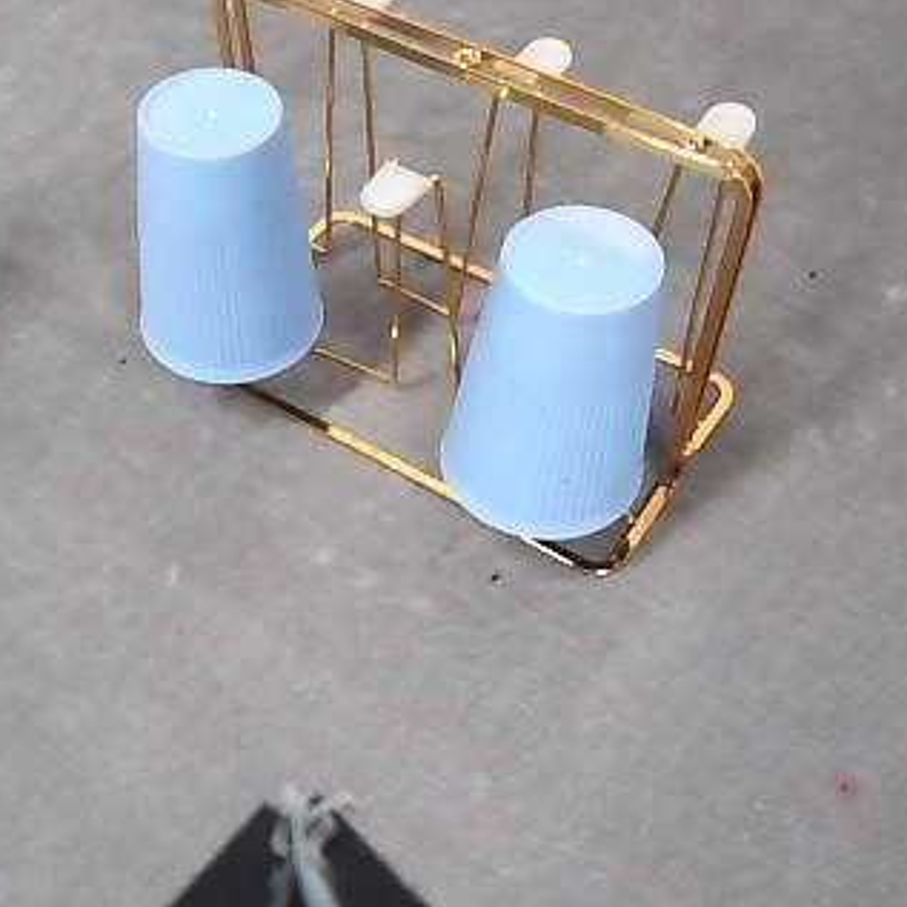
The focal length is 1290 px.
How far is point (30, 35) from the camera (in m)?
0.760
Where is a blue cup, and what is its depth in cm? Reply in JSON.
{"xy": [233, 310], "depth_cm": 50.5}
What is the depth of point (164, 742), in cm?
51.3
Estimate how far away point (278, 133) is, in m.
0.469
